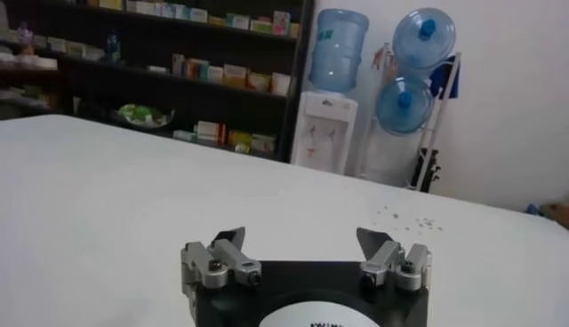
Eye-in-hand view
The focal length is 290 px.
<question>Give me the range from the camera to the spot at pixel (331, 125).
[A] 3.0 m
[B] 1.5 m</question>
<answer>B</answer>
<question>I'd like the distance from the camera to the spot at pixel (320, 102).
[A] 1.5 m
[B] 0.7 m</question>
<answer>A</answer>
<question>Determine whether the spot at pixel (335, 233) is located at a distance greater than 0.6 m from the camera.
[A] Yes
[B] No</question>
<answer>B</answer>
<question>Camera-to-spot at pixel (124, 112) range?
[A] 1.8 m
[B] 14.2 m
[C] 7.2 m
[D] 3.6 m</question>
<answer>A</answer>
